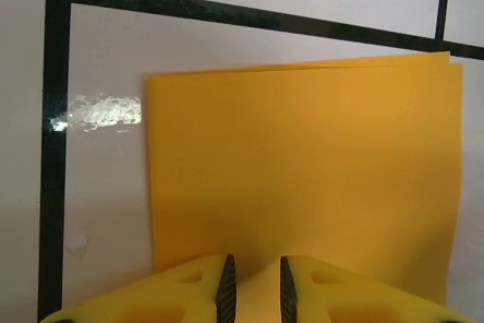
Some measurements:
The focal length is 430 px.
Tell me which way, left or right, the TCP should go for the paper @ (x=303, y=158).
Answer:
Right.
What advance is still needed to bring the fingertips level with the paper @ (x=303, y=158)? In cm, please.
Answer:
About 1.8 centimeters.
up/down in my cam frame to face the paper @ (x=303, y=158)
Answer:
Up.
